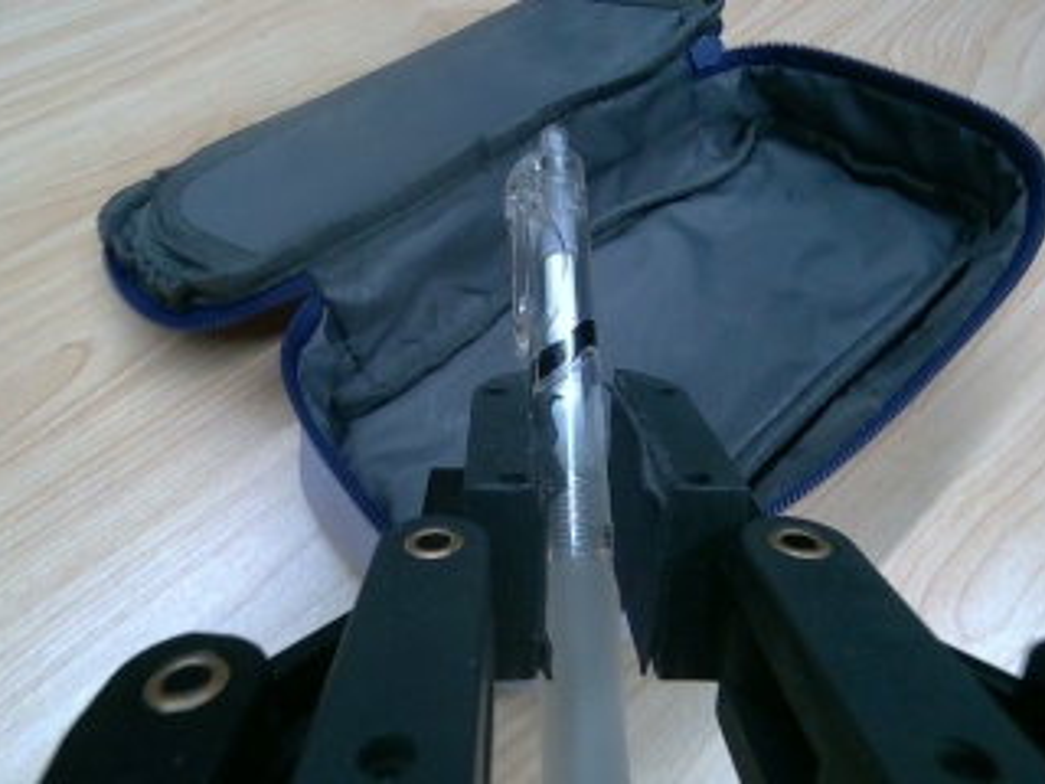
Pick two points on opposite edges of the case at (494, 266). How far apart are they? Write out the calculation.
Real size ≈ 24.7 cm
Edges: (124, 296), (1042, 223)
Size in the image = sqrt((1042 - 124)^2 + (296 - 223)^2) = 921 px
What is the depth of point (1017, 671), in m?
0.173
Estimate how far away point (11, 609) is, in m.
0.171
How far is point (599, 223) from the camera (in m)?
0.229
